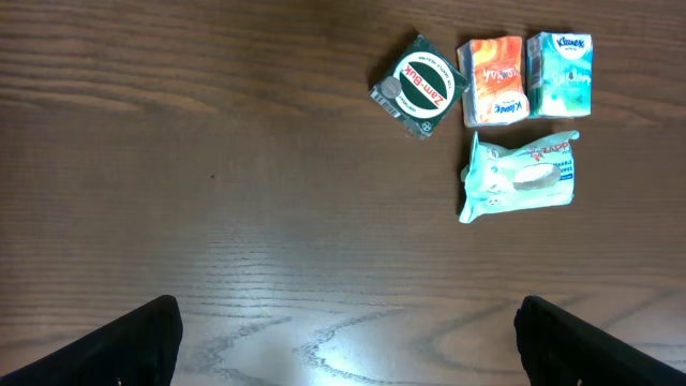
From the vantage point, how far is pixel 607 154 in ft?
1.168

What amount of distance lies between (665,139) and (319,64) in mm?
371

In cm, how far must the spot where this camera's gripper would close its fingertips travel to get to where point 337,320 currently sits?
24.2

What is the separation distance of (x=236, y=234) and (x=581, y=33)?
1.266 feet

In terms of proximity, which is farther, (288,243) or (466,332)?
(466,332)

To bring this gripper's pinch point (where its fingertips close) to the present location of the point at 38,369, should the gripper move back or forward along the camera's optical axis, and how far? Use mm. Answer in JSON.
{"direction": "back", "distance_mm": 34}

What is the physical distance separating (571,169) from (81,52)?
0.423 metres

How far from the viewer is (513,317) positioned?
351 mm

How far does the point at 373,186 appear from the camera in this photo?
12.61 inches

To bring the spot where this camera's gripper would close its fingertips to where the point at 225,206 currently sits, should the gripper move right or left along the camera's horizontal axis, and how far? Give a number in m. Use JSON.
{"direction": "left", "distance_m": 0.103}

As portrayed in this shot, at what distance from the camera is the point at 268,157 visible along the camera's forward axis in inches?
11.98

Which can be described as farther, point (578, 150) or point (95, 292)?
point (578, 150)

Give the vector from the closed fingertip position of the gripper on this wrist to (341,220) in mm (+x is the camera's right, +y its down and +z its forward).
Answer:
(-3, -9, 222)

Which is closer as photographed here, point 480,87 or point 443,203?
point 480,87

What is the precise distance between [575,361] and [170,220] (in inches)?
11.76

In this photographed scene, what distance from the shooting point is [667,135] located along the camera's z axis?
1.199 feet

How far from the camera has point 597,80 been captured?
349mm

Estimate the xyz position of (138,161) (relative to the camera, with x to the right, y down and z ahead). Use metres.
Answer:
(-0.173, -0.027, 0.288)

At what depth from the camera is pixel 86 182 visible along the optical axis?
283 mm

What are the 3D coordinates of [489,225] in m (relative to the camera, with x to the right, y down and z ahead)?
(0.141, 0.031, 0.340)

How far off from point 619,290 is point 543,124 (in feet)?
0.650

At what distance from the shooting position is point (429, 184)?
1.078ft

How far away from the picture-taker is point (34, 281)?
28.1 cm

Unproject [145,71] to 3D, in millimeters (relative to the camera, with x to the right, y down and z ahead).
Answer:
(-166, -101, 285)

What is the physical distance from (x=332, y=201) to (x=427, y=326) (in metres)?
0.154
